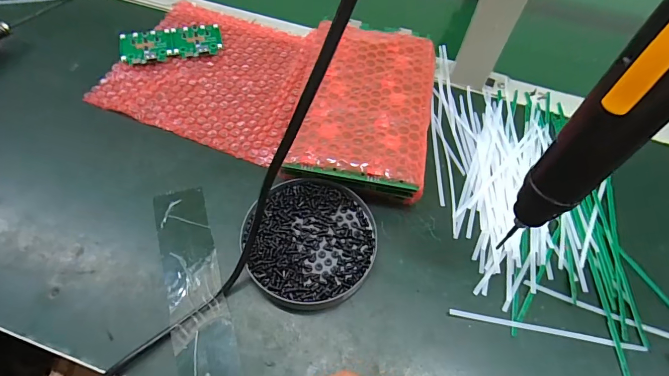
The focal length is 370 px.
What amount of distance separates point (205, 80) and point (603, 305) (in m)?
0.451

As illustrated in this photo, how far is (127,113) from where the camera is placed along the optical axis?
391 millimetres

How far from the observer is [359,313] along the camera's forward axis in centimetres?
30.0

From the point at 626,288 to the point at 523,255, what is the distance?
8.9 centimetres

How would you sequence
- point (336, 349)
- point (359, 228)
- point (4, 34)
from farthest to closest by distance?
1. point (4, 34)
2. point (359, 228)
3. point (336, 349)

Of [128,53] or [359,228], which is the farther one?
[128,53]

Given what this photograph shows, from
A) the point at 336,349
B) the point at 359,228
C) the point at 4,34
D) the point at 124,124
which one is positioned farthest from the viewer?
the point at 4,34

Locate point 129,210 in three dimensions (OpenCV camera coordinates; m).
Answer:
(-0.187, 0.020, 0.337)

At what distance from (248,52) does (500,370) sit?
16.61 inches

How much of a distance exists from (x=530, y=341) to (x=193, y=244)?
290 mm

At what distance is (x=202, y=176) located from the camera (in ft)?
1.181

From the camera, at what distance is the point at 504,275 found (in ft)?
1.045

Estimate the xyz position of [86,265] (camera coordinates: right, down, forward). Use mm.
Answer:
(-207, 64, 309)

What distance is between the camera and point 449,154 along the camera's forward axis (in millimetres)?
388

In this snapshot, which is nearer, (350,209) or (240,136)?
(350,209)

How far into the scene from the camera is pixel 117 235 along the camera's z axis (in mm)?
324

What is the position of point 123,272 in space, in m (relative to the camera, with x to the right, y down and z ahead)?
(-0.175, 0.070, 0.307)

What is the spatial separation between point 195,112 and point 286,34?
167 millimetres

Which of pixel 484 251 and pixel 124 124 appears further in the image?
pixel 124 124

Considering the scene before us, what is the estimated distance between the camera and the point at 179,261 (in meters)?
0.314

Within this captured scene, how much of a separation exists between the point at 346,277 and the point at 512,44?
0.448m

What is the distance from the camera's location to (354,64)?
0.385 meters

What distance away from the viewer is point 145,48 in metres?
0.441
